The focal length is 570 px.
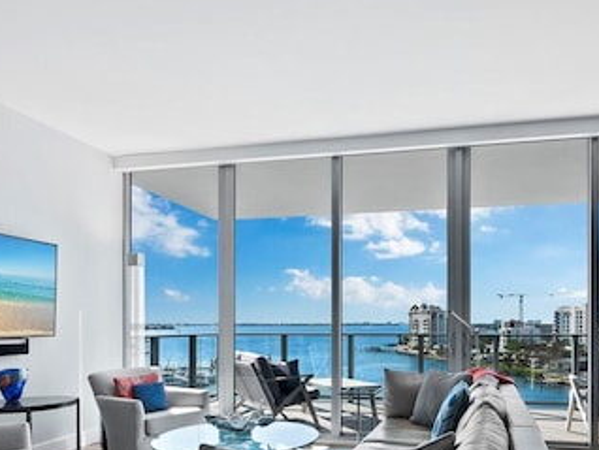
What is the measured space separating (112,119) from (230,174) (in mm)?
1163

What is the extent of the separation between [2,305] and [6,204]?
0.78 m

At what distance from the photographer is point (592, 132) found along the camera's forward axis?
4.38 m

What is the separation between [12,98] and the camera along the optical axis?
4.45 m

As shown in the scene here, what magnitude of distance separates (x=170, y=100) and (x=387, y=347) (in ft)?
8.81

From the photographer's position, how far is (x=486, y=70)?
12.0 feet

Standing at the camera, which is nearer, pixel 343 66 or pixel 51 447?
pixel 343 66

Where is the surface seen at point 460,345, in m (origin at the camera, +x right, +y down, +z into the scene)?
(1.37, 1.02, 4.61)

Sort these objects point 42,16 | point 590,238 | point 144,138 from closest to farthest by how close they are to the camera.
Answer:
1. point 42,16
2. point 590,238
3. point 144,138

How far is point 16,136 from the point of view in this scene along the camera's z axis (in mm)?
4723

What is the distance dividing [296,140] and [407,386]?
2356mm

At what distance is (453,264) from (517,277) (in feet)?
1.85

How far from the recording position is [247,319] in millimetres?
5409

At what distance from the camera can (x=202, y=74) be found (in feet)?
12.7

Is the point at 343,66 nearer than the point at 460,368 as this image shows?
Yes

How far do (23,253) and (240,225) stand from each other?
182 cm

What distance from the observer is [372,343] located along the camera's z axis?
508 cm

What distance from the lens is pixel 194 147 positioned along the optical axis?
5.52m

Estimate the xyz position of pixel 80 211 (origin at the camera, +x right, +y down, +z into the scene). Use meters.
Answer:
(-1.89, -0.07, 5.31)

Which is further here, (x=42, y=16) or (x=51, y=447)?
(x=51, y=447)

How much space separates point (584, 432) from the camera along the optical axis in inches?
170

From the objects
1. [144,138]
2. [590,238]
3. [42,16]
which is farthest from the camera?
[144,138]

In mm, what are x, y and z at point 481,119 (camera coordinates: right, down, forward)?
(1449, -815, 4530)
